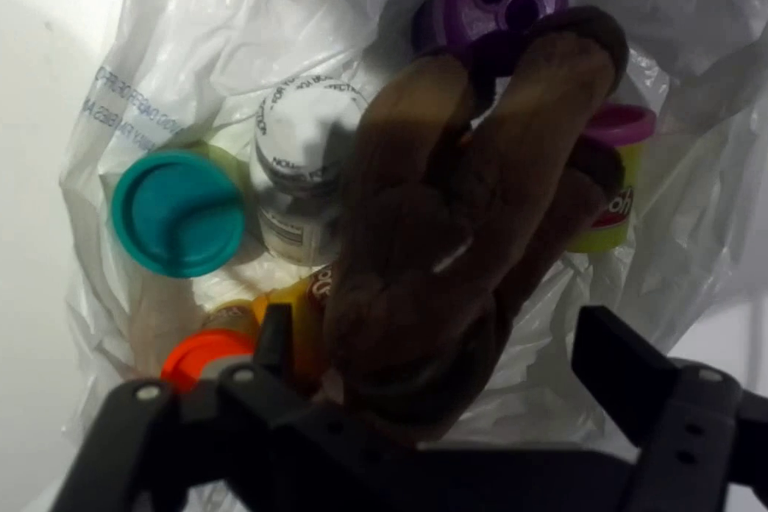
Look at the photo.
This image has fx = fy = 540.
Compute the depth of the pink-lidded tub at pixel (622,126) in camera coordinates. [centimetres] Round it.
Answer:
21 centimetres
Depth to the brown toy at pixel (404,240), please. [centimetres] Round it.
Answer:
15 centimetres
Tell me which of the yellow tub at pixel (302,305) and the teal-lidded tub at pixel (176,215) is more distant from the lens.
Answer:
The yellow tub
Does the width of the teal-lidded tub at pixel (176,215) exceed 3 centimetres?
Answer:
Yep
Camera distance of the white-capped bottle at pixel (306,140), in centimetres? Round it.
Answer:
20 centimetres
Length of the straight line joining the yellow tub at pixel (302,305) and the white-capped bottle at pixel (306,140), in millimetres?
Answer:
77 millimetres
